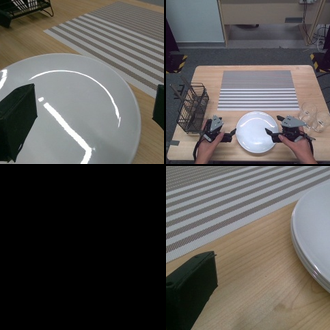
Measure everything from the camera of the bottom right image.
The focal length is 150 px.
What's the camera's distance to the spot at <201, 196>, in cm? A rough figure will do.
The spot at <201, 196> sits about 26 cm away.
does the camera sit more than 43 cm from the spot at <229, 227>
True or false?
False.
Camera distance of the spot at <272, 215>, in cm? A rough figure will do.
I'd estimate 21 cm.
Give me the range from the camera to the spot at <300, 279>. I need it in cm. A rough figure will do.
Close to 15 cm.
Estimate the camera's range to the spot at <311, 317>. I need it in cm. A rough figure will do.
Roughly 13 cm.
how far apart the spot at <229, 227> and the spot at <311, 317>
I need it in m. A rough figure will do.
About 0.15 m.
